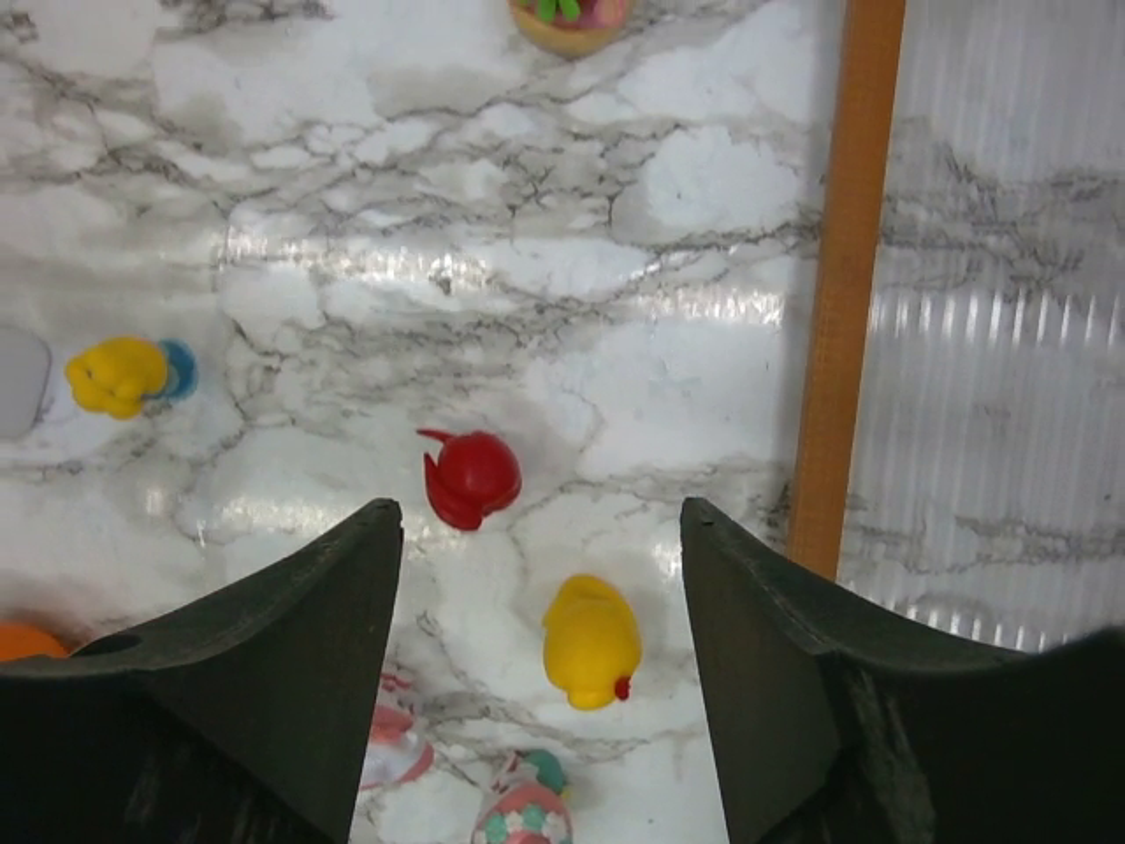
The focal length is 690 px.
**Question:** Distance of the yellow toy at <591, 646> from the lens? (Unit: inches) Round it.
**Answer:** 10

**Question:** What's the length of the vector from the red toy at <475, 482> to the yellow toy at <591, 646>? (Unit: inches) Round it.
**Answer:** 3

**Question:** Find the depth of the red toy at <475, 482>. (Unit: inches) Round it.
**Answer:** 10

